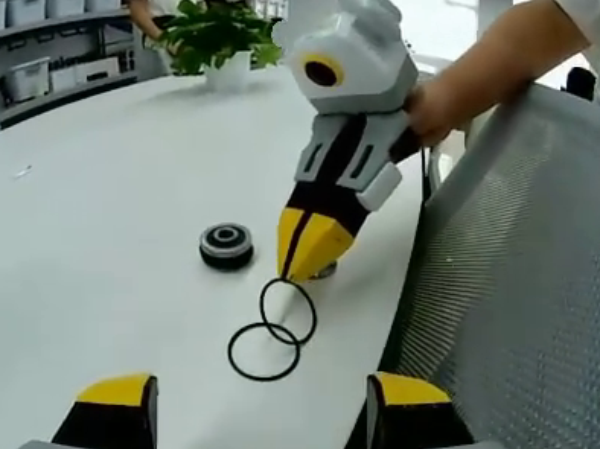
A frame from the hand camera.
If the picture were mirrored top-to-bottom, would the metal wheel then sit nearer the bottom edge than the potted plant? Return JSON. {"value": "no"}
When rendering a z-buffer whose values increase with distance from the camera, which has the larger value, the potted plant or the metal wheel? Return JSON. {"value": "the potted plant"}
With y measured upward from the image's bottom edge, which of the metal wheel or the potted plant comes first when sorting by y descending? Return JSON. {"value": "the potted plant"}
